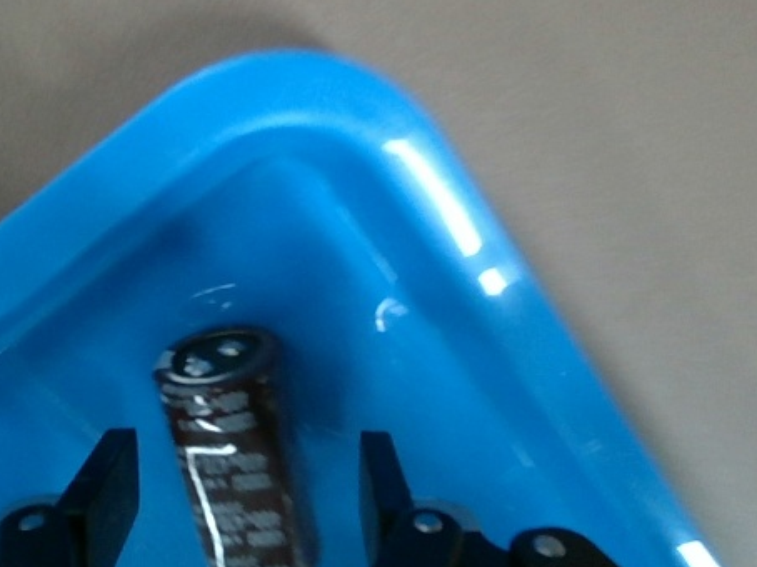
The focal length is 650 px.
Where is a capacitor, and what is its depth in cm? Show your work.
Location: (235, 461)
Edge pixels: (186, 475), (286, 456)
Span in the image = √((286 - 186)² + (475 - 456)²) = 102 px
True span ≈ 2.1 cm
Depth = focal length · true span / span in the image = 650 · 2.1 / 102 = 13.4 cm
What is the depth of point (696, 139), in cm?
15.9
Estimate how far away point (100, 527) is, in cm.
12.9
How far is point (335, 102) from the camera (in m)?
0.118
